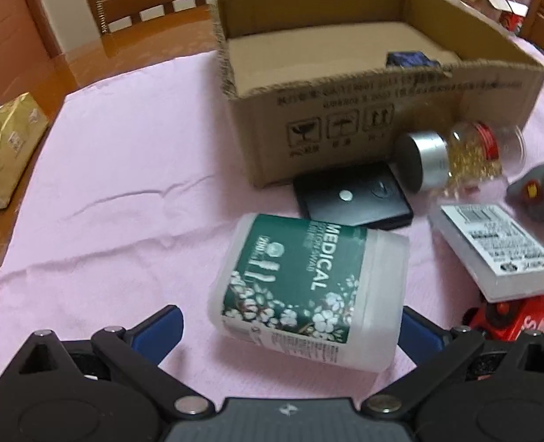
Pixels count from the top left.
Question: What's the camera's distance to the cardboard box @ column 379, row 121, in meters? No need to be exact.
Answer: 0.19 meters

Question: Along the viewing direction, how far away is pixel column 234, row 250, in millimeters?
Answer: 148 millimeters

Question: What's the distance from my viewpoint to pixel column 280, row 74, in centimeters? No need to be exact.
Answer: 28 centimeters

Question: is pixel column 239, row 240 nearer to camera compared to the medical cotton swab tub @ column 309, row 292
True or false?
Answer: false

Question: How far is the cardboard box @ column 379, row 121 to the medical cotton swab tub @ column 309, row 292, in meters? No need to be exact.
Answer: 0.12 meters

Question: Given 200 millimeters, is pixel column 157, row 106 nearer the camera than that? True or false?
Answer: false

